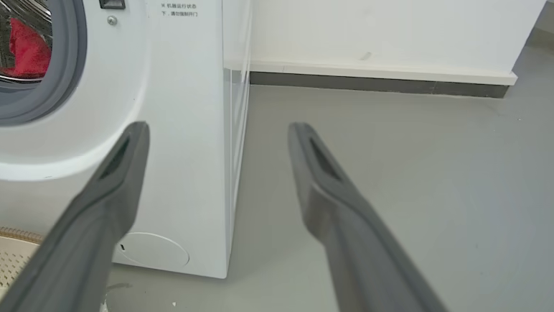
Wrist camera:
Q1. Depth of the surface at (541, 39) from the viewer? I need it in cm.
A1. It's about 122.0 centimeters away.

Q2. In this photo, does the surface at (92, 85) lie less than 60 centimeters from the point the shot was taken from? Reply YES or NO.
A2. YES.

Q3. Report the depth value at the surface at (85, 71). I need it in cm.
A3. It's about 32.5 centimeters away.

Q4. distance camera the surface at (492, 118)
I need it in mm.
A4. 967 millimeters, roughly.

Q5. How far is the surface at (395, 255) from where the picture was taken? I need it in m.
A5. Looks like 0.078 meters.

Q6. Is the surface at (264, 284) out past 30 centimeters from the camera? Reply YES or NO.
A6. YES.

